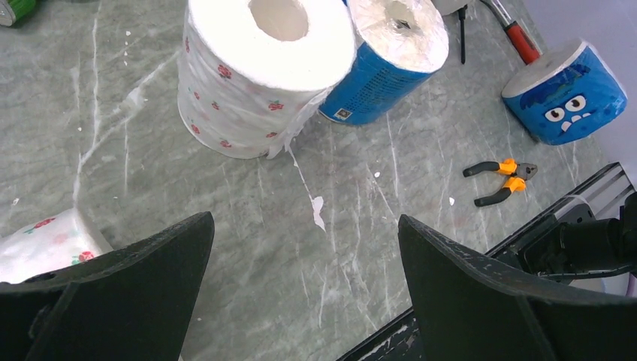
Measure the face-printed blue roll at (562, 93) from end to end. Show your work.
Actual size ≈ 12.7 cm
Edges: (539, 58), (589, 134)
Size in pixels = √((589 − 539)² + (134 − 58)²) = 91 px
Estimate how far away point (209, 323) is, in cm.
23.8
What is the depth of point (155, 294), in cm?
9.5
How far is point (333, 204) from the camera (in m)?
0.313
